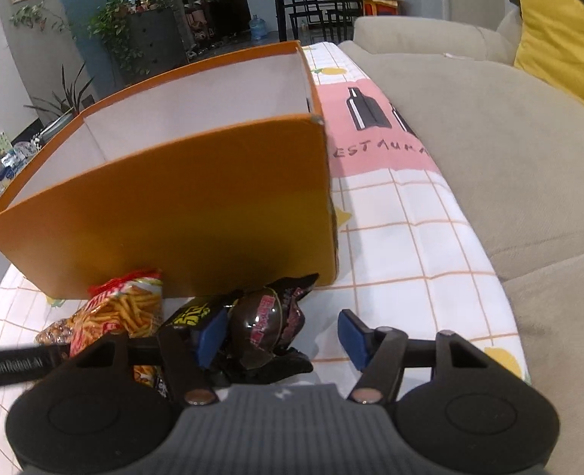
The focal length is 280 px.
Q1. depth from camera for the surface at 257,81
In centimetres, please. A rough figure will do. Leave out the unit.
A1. 27

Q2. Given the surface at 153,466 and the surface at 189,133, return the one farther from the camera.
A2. surface at 189,133

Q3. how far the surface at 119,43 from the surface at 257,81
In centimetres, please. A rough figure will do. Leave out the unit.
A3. 289

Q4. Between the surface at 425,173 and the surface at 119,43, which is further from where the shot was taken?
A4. surface at 119,43

